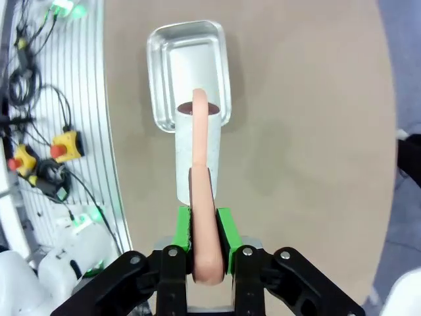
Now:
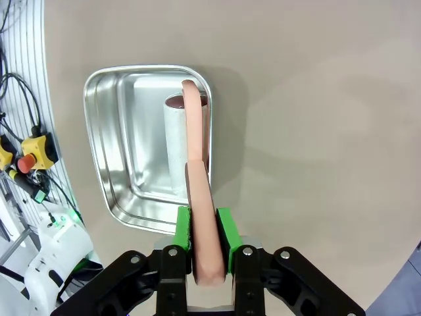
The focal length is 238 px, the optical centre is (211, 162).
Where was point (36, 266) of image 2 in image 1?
[57, 253]
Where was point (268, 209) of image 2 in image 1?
[267, 120]
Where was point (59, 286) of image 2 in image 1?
[78, 277]
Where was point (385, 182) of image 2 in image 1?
[339, 87]
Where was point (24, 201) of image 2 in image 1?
[39, 215]
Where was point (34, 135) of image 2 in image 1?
[65, 131]
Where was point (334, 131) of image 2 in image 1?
[293, 59]
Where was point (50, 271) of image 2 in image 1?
[71, 261]
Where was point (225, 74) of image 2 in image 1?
[226, 37]
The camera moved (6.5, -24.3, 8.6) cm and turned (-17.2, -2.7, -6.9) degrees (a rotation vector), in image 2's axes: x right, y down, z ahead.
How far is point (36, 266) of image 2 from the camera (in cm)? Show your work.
In image 1: (57, 253)
Lens distortion: too large to triangulate
Depth by eye ≈ 46.0 cm
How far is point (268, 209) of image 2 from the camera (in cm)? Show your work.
In image 1: (267, 120)
Lens distortion: small
With the camera's turn undone = (267, 120) rotated by (17.2, 2.7, 6.9) degrees = (295, 48)
Disparity in y = 48 - 209 = -161 px
Pixels from centre = 48 - 162 = -114 px
Depth = (focal length · move down - pixels from centre · move ahead) / disparity = (238 · (-24.3) - (-114) · 8.6) / (-161) = (-5783.4 - (-980.4)) / (-161) = -4803 / (-161) = 29.8 cm
